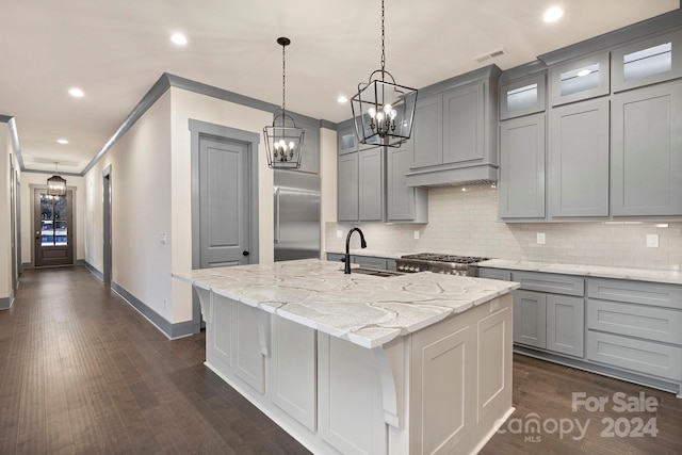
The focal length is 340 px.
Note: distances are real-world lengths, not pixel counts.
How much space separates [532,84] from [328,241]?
3428mm

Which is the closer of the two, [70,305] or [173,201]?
[173,201]

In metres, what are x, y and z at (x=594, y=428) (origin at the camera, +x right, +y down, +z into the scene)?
(1.57, 1.25, 2.13)

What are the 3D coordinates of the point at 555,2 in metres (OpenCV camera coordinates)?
(1.56, -1.64, 2.51)

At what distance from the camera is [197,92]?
12.9 feet

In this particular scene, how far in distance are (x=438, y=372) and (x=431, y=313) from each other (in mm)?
362

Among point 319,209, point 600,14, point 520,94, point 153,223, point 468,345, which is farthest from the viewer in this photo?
point 319,209

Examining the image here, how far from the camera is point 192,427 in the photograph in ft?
7.11

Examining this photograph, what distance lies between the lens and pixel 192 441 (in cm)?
203

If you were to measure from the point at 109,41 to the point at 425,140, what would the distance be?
3287mm

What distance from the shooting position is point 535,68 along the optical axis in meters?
3.42

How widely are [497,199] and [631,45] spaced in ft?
5.71

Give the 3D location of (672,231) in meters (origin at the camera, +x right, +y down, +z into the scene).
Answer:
(2.81, 0.04, 2.92)

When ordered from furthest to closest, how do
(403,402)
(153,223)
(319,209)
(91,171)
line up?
1. (91,171)
2. (319,209)
3. (153,223)
4. (403,402)

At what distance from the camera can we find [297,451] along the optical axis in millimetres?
1936

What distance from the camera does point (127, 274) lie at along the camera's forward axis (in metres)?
5.49

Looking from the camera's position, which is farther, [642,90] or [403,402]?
[642,90]

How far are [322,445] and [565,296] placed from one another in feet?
7.93

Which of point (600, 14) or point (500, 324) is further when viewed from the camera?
point (600, 14)

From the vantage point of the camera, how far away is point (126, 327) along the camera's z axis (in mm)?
4219

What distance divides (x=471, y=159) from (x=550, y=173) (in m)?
0.76

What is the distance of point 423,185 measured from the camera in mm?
4250

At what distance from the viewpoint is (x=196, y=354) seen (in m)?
3.37
